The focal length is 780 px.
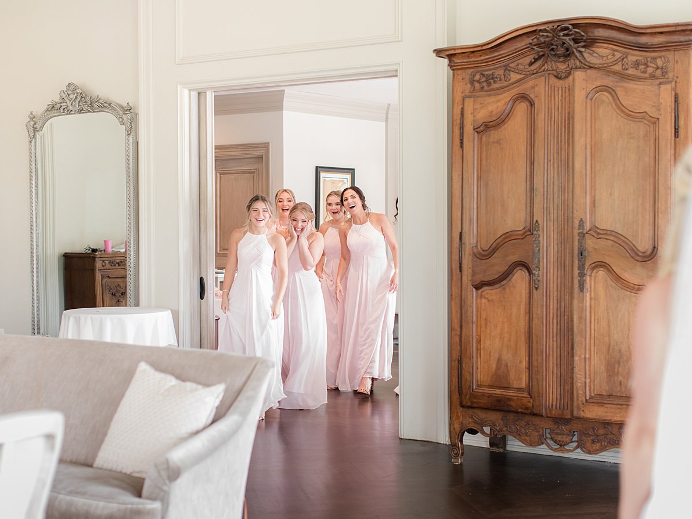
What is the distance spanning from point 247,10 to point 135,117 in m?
1.17

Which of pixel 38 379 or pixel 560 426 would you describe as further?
pixel 560 426

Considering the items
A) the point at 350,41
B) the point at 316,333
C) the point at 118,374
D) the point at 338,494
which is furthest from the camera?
the point at 316,333

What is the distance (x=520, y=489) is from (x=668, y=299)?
2876 millimetres

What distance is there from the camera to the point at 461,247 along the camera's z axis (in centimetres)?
442

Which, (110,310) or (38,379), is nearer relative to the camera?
(38,379)

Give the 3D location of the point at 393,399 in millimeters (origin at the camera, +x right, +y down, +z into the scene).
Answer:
(373, 1105, 6249)

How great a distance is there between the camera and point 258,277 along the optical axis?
5.81 metres

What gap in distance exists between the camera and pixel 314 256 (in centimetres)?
666

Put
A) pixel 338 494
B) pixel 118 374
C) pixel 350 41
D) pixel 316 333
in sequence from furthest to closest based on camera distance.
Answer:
pixel 316 333, pixel 350 41, pixel 338 494, pixel 118 374

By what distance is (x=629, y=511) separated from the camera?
58.9 inches

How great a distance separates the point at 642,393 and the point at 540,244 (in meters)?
2.77

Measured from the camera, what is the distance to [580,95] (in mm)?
4043

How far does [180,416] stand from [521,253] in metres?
2.17

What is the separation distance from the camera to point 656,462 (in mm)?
1431

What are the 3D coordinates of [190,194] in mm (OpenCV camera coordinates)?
(-1129, -469, 5627)

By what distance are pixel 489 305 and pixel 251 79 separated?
2293 millimetres

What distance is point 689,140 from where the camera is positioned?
12.7ft

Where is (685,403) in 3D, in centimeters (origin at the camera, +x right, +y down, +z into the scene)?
(60, 25, 142)

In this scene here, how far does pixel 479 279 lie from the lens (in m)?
4.37

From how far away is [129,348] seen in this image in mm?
3344

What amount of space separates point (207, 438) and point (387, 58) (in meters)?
3.06

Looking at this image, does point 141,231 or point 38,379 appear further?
point 141,231
